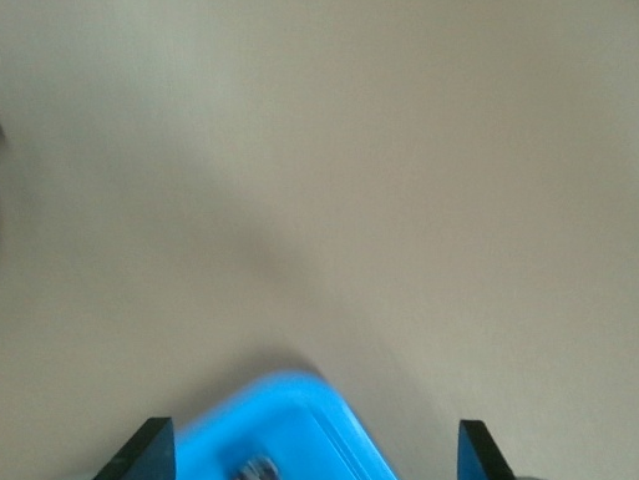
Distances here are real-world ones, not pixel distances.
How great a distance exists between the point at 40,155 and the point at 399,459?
287 mm

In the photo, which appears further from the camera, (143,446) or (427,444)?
(427,444)

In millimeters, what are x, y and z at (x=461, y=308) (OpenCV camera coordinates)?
(91, 44, 303)

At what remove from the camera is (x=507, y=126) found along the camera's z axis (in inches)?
12.14

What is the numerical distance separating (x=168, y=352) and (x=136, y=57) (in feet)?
0.59

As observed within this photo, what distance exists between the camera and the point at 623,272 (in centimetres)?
30.8

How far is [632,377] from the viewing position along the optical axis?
1.003 feet

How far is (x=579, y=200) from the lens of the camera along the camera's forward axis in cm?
30.9

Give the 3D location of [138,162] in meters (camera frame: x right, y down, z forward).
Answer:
(-0.108, -0.046, 0.299)

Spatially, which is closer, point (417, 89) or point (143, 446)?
point (143, 446)

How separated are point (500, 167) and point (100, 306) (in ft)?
0.86

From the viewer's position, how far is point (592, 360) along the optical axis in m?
0.30

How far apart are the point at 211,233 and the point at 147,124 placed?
7.6 centimetres

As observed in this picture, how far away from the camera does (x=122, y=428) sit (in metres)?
0.29

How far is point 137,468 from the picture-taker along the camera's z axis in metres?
0.12

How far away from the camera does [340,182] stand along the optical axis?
11.92 inches

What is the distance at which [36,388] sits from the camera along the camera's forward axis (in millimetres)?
292

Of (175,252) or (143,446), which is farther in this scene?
(175,252)

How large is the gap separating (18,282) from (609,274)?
1.219ft

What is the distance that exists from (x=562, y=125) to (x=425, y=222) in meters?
0.11

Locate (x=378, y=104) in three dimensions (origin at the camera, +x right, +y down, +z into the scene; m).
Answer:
(0.037, -0.085, 0.305)
